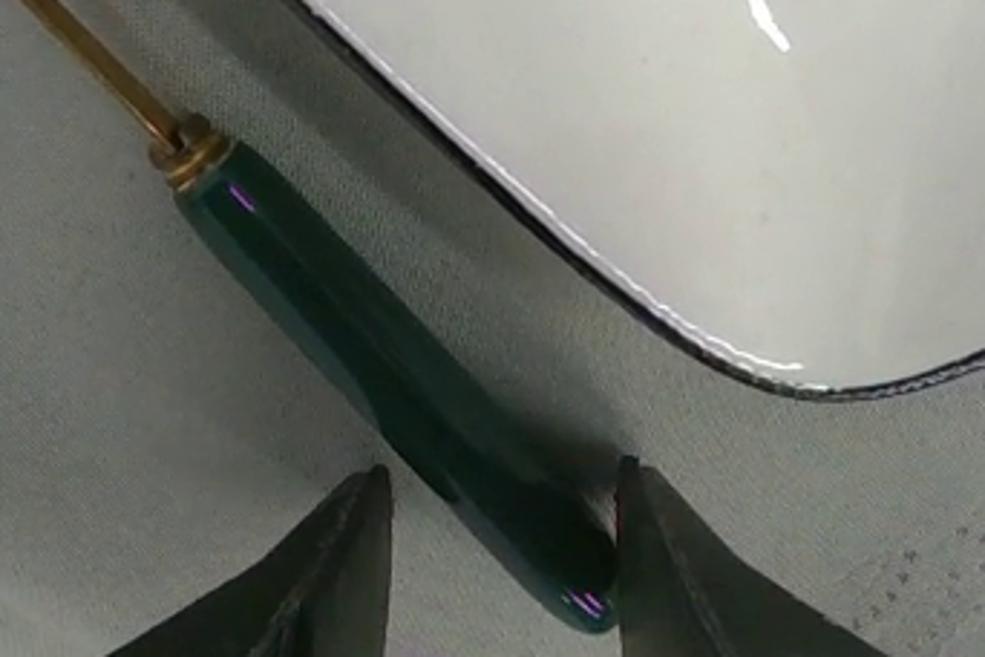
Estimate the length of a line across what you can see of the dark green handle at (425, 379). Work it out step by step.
True size ~ 1.2 cm
Opposite edges: (379, 424), (452, 355)
Apparent size = sqrt((452 - 379)**2 + (424 - 355)**2) = 100 px
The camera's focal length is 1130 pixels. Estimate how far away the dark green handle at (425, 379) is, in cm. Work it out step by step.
Depth = focal length * true size / apparent size = 1130 * 1.2 / 100 = 13.6 cm
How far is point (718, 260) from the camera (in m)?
0.10
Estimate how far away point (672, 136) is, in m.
0.10
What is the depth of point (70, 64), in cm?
11.8
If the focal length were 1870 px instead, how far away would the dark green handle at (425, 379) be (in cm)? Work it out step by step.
Depth = focal length * true size / apparent size = 1870 * 1.2 / 100 = 22.4 cm
